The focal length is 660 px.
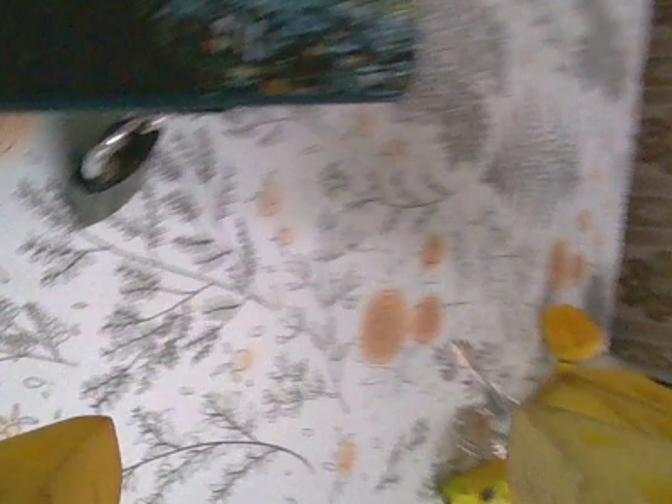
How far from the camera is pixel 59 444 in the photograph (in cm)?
8.1

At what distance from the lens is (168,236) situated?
23.7 centimetres

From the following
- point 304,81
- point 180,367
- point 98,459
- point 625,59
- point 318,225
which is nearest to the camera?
point 98,459

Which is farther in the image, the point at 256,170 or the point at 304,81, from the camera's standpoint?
the point at 256,170

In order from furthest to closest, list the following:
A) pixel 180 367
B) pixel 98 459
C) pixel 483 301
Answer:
pixel 483 301 → pixel 180 367 → pixel 98 459

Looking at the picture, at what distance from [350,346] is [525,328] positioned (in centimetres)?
19.5

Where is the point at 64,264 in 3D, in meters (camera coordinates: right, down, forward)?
(-0.088, 0.004, 0.207)

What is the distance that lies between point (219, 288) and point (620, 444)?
0.639 feet

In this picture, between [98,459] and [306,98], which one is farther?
[306,98]

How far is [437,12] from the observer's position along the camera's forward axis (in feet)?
1.151

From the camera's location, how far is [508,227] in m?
0.439

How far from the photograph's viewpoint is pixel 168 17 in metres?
0.141

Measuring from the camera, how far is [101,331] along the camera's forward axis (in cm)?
22.1

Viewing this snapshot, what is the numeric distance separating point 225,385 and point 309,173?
0.319 ft

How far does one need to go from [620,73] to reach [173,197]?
0.473 meters

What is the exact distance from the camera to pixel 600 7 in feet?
1.715

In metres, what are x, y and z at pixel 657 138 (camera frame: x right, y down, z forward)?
(0.315, -0.112, 0.650)

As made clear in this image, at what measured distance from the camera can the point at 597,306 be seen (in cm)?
57.8

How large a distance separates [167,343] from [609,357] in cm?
41.3

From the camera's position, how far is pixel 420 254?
14.29 inches

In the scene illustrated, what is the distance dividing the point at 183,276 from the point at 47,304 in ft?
0.174

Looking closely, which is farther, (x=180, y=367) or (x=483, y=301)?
(x=483, y=301)

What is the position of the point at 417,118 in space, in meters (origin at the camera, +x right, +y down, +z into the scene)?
(0.043, -0.071, 0.348)
